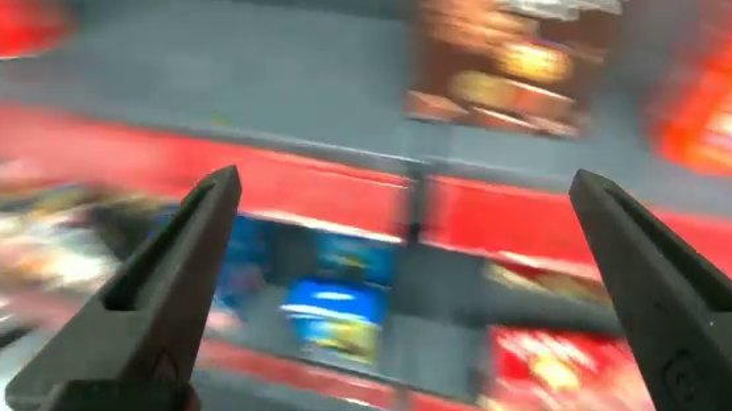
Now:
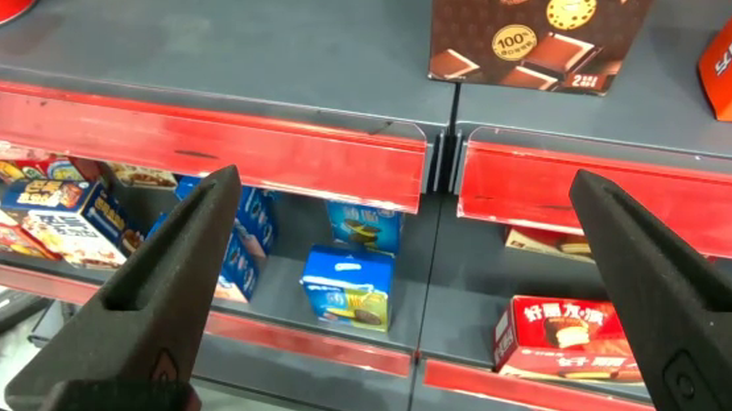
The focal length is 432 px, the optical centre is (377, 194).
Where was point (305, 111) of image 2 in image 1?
[299, 145]
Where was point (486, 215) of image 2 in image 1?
[469, 246]
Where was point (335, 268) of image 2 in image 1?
[322, 297]
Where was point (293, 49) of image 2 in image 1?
[291, 87]
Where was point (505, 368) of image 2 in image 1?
[490, 404]
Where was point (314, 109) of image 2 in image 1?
[308, 144]
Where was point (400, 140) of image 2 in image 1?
[386, 175]
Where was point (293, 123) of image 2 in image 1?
[287, 156]
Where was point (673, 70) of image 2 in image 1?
[640, 119]
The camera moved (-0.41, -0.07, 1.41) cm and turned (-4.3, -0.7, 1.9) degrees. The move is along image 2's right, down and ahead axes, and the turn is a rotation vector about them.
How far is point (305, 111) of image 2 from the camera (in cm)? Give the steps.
Match in image 1: (299, 145)
Lens distortion: small
With the camera's turn undone = (299, 145) rotated by (4.3, 0.7, -1.9) degrees = (301, 115)
Disparity in x = 301 − 305 = -4 px, too small to triangulate
Depth by eye ≈ 22.3 cm
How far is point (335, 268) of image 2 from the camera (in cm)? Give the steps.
Match in image 1: (322, 297)
Lens distortion: small
With the camera's turn undone = (322, 297) rotated by (4.3, 0.7, -1.9) degrees = (331, 265)
Disparity in x = 331 − 335 = -4 px, too small to triangulate
Depth by eye ≈ 48.1 cm
